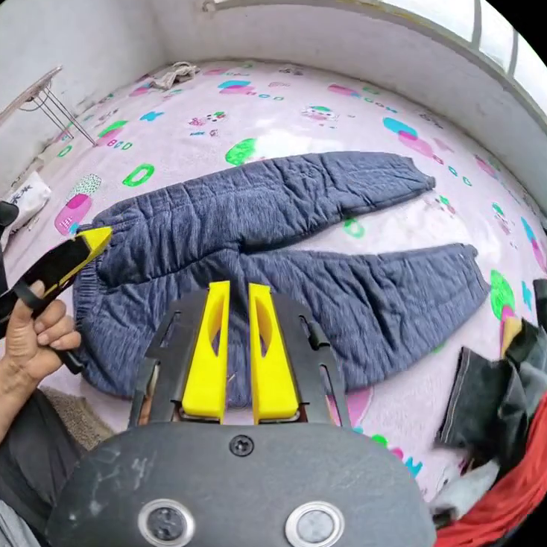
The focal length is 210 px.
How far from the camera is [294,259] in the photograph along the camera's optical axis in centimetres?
33.0

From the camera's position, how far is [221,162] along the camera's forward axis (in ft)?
1.47

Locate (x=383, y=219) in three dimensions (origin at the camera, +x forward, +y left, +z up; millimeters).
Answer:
(399, -229, 111)

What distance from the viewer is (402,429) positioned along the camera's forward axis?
0.26 metres

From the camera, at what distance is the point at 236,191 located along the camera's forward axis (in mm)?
378

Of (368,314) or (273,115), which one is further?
(273,115)

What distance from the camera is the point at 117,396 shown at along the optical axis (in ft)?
0.76

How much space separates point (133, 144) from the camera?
0.50 metres

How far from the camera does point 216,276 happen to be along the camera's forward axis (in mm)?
303

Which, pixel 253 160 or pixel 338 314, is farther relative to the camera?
pixel 253 160

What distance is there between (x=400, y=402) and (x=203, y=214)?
470 mm

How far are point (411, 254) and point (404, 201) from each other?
142mm

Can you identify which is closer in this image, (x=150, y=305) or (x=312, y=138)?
(x=150, y=305)

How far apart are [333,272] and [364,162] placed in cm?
28.6

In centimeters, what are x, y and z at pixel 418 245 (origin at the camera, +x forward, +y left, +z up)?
(38.5, -30.6, 6.0)

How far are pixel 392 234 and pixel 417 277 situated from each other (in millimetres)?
101

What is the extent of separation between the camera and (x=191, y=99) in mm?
611

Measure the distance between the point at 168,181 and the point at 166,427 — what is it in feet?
1.68

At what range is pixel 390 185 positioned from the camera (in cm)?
40.2

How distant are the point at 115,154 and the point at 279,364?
77.8 centimetres

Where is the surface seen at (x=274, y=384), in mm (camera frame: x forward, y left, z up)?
(66, -1, -38)
